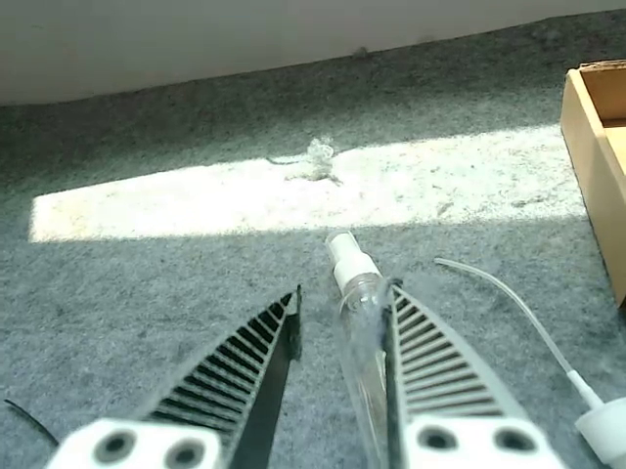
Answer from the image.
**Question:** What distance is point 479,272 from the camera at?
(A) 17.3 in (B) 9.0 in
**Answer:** (B)

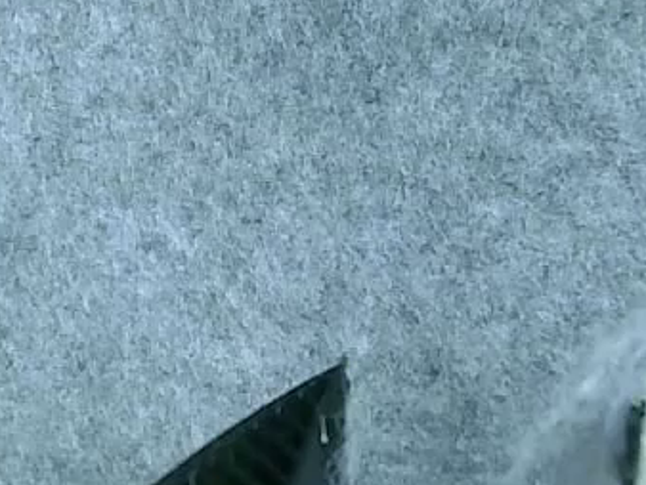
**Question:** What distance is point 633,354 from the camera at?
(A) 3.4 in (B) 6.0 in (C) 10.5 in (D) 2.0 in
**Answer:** (B)

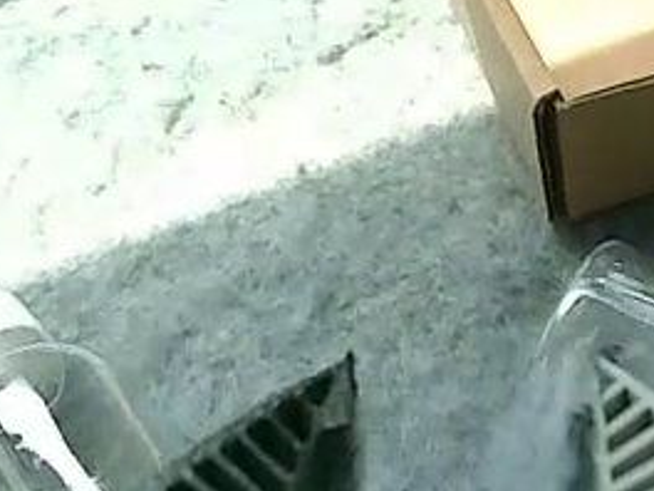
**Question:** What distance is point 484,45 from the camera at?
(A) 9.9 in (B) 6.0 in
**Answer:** (A)

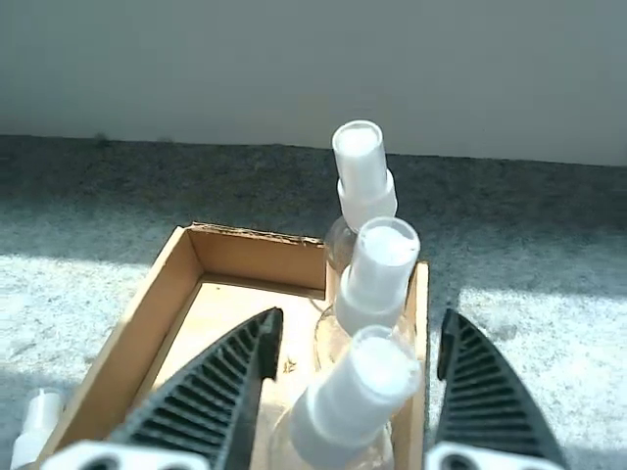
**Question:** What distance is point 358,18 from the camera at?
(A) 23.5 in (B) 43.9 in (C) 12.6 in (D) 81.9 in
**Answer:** (C)

